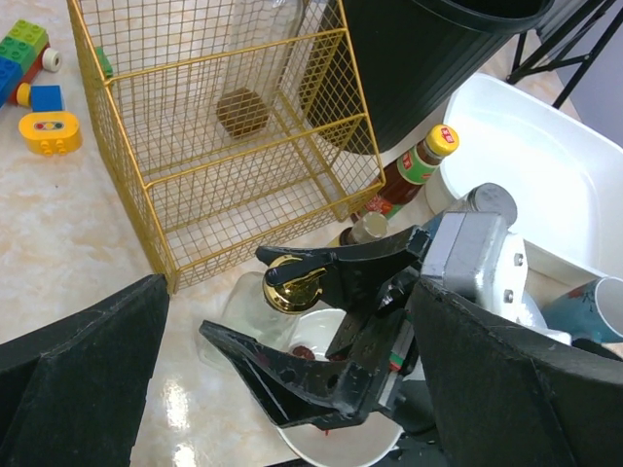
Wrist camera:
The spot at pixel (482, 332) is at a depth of 9.7 centimeters.
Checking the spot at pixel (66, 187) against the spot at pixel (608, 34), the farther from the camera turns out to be the spot at pixel (608, 34).
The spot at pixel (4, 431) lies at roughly 6.2 centimeters from the camera.
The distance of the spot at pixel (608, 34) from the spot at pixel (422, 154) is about 43.2 centimeters.
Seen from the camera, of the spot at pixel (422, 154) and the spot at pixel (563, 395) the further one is the spot at pixel (422, 154).
